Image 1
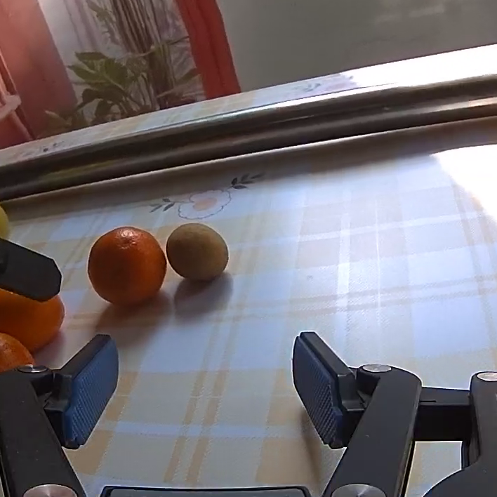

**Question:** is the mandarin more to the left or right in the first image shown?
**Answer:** left

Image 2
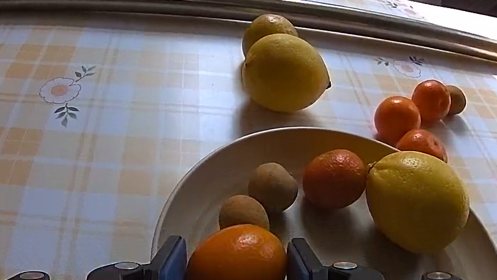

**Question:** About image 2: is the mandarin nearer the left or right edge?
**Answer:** right

